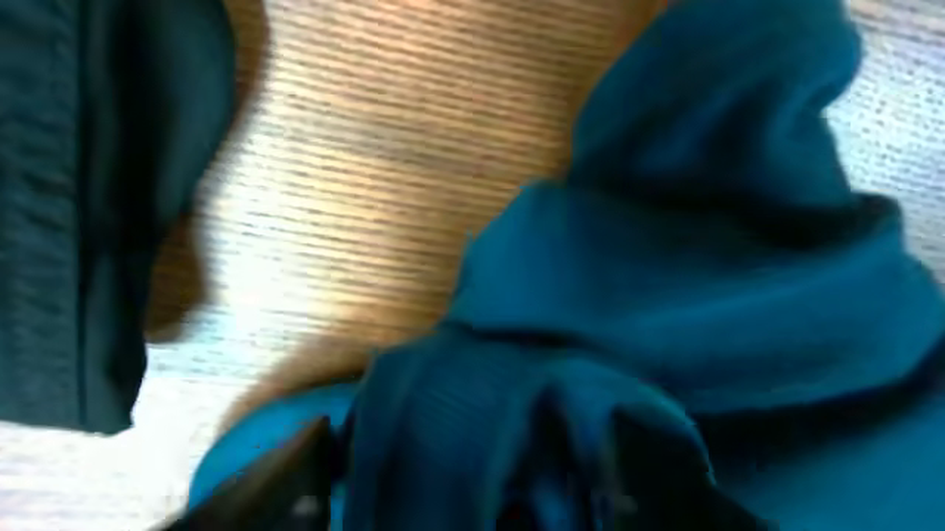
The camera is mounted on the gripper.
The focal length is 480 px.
Q1. In this wrist-camera shot, is the teal garment seen at x=697, y=294 to the right or the left of the black garment seen at x=115, y=65?
A1. right

Q2. Assuming the teal garment seen at x=697, y=294 stays put, should the black garment seen at x=115, y=65 be carried down or up in the picture to reach it?
A2. down

